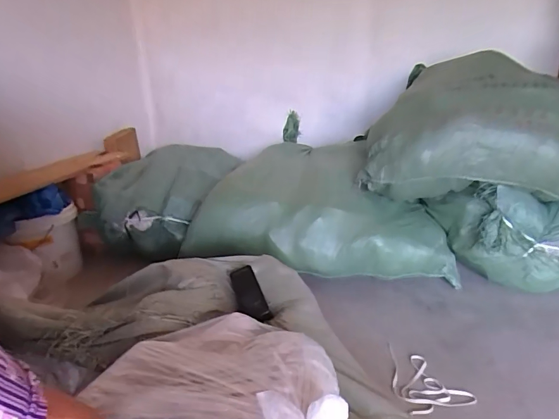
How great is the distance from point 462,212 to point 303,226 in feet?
1.765

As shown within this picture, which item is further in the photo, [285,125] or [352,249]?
[285,125]

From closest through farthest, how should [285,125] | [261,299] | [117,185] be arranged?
[261,299]
[117,185]
[285,125]

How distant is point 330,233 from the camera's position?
1.331 meters

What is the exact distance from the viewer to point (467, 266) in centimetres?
141.8

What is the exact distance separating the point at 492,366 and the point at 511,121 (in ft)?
2.284

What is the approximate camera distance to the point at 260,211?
52.95 inches

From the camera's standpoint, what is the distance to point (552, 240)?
1.192 m

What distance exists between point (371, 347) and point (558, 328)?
50.9 cm

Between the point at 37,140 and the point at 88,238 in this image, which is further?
the point at 37,140

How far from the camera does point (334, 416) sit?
42.9 centimetres

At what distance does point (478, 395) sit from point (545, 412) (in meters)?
0.129

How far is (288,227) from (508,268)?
0.731 meters

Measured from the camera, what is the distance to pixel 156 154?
1.986m

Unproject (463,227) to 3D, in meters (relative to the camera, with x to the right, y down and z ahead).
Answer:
(0.612, 0.060, 1.307)

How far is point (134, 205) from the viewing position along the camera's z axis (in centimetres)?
155.9

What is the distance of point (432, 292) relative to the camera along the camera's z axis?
1.284m

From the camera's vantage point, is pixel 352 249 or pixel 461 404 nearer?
pixel 461 404

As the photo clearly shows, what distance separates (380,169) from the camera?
1.390 metres

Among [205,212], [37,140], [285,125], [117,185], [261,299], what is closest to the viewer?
[261,299]

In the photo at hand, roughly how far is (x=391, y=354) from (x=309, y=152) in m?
1.163

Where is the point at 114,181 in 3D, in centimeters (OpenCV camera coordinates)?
(-69.2, -11.9, 170.9)

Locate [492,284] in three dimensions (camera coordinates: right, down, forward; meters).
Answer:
(0.713, 0.251, 1.315)
